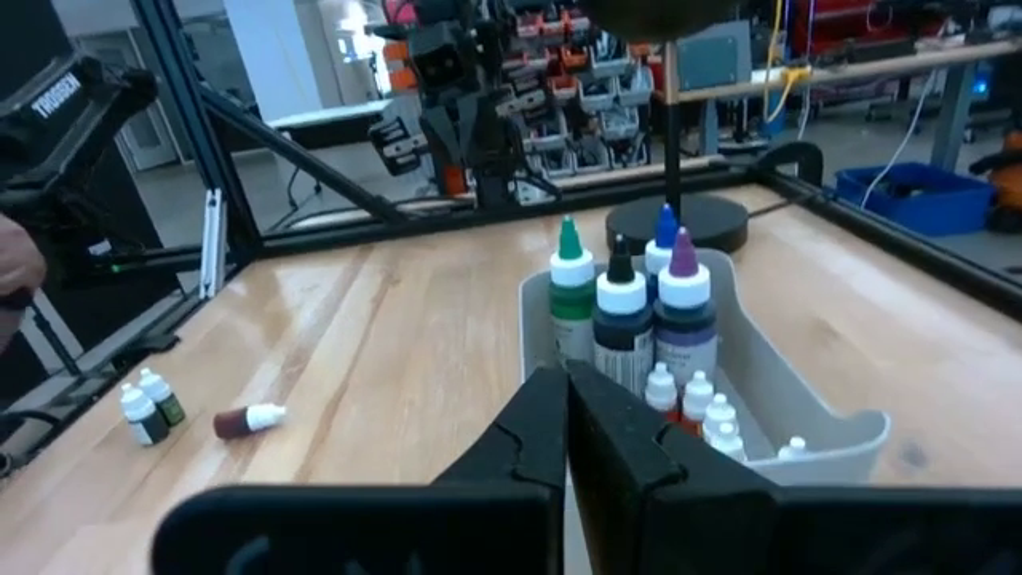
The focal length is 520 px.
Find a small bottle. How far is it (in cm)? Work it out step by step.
Pixel: (154, 385)
Opposite edges: (143, 371), (180, 421)
Apparent span = √((180 - 143)² + (421 - 371)²) = 62 px
Physical span ≈ 4.7 cm
Distance from the camera = focal length × physical span / apparent span = 520 × 4.7 / 62 = 39.4 cm
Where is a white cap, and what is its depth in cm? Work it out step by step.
Pixel: (618, 296)
Opposite edges: (598, 293), (645, 293)
Apparent span = 645 - 598 = 47 px
Physical span ≈ 2.6 cm
Distance from the camera = focal length × physical span / apparent span = 520 × 2.6 / 47 = 28.8 cm
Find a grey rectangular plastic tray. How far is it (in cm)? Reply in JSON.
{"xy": [783, 409], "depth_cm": 26.8}
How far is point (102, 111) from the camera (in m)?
0.752
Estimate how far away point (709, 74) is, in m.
1.984
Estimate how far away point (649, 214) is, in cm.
57.7
